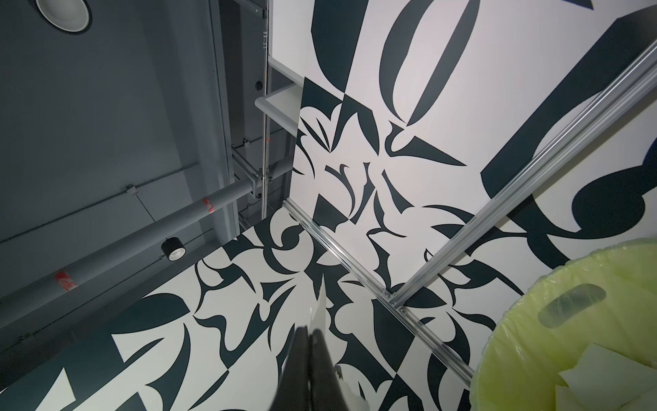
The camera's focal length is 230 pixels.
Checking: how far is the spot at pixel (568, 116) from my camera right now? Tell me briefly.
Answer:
The spot at pixel (568, 116) sits about 33.2 cm away.
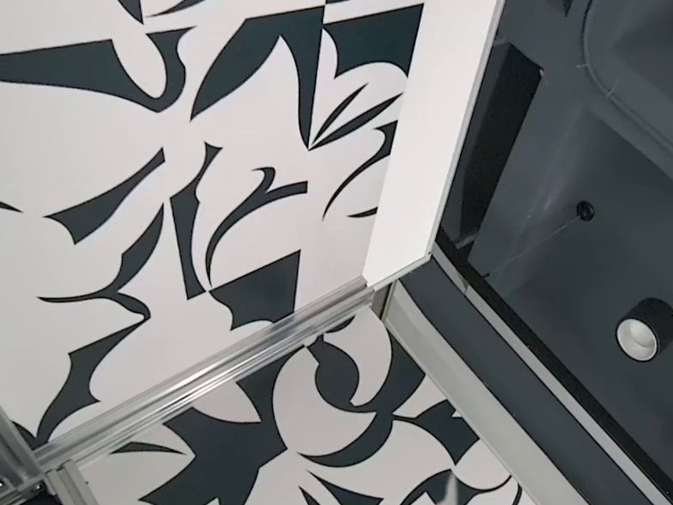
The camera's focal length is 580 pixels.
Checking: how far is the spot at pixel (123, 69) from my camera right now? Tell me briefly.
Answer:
The spot at pixel (123, 69) sits about 51.9 cm away.
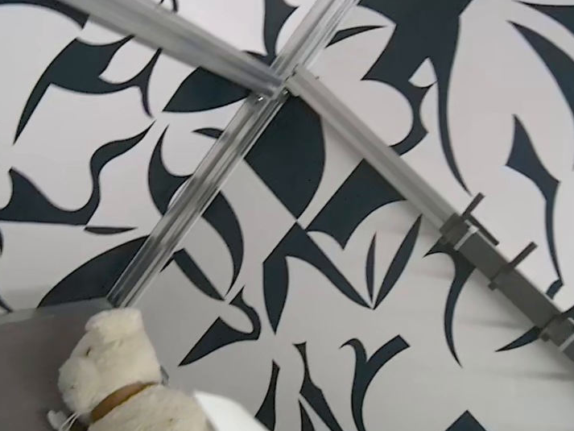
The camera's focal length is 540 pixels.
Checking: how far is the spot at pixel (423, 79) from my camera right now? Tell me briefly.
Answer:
The spot at pixel (423, 79) sits about 73.2 cm away.
